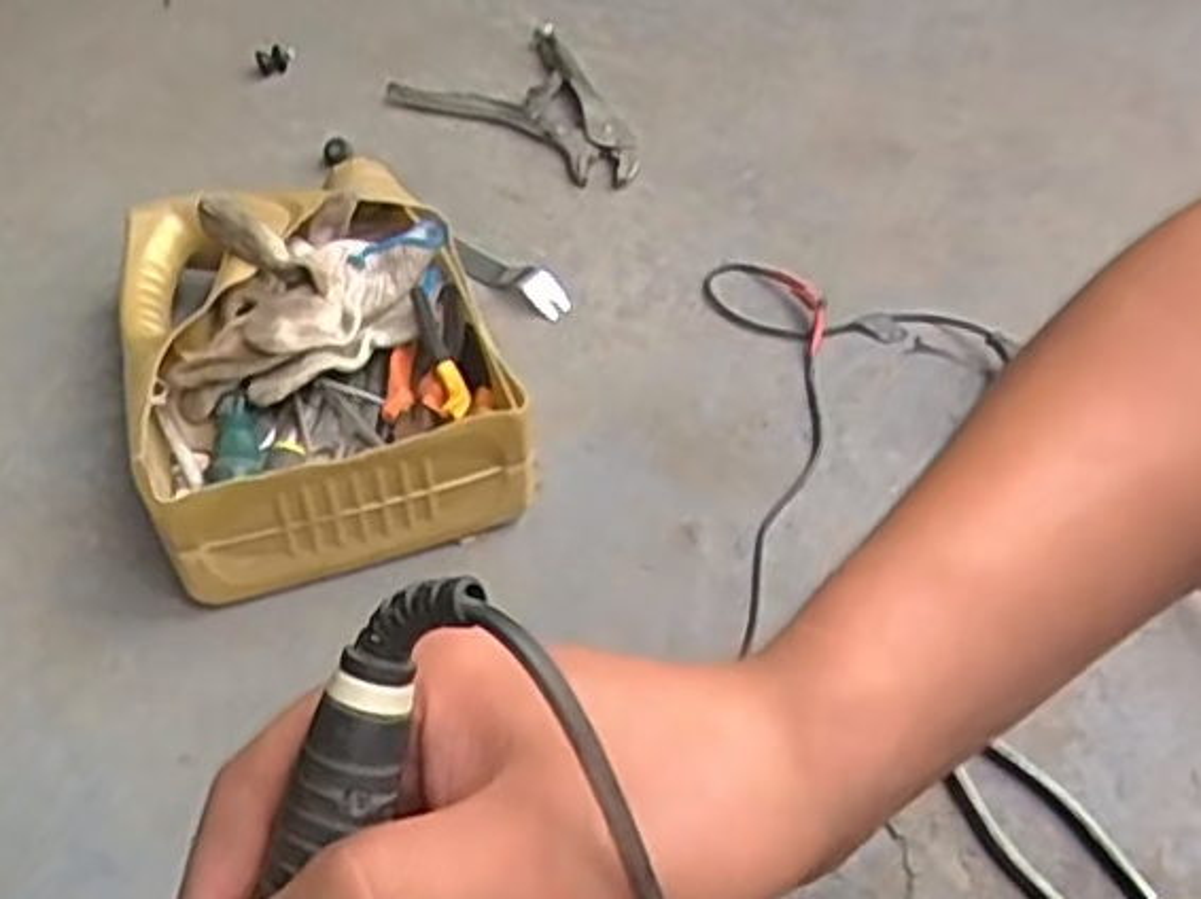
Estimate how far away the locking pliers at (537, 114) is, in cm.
98.7
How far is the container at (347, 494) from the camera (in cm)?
74.7
